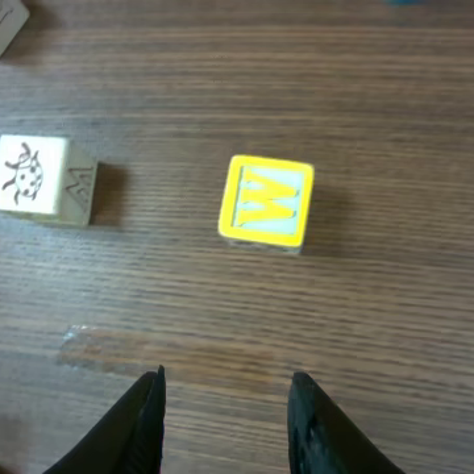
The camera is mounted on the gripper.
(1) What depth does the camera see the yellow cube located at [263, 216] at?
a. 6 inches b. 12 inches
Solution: a
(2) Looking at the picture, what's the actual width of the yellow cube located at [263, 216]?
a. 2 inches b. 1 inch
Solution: b
